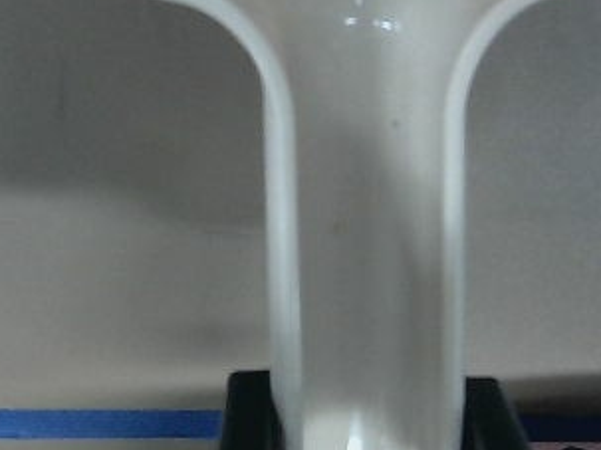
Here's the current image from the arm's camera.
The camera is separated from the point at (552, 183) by 0.234 m.
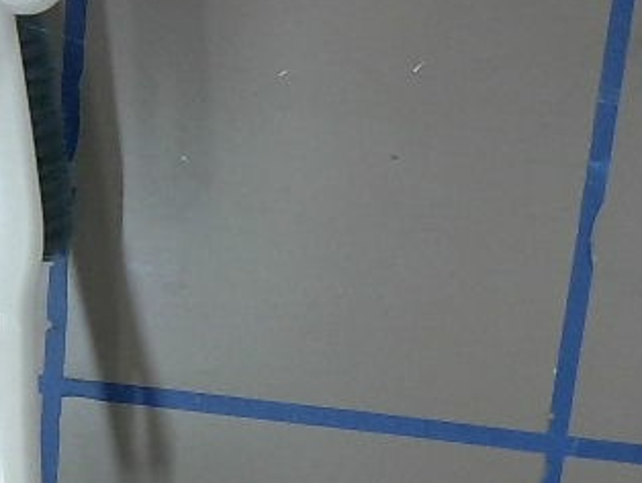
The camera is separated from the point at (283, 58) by 0.428 m.
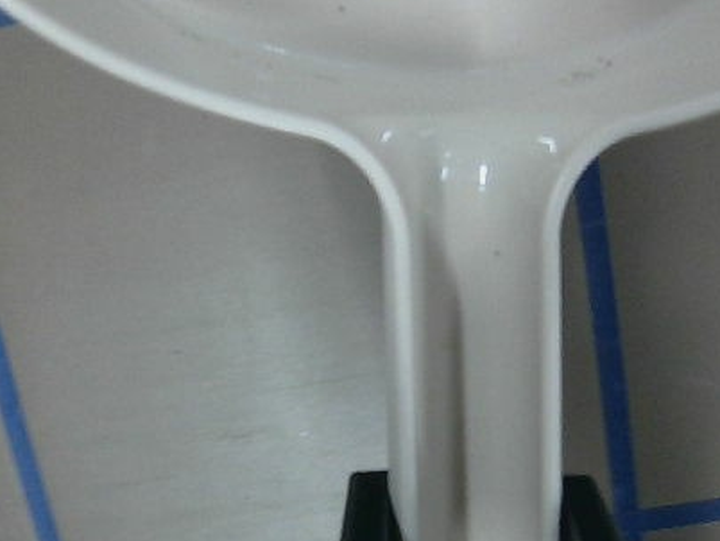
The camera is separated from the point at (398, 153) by 0.156 m.
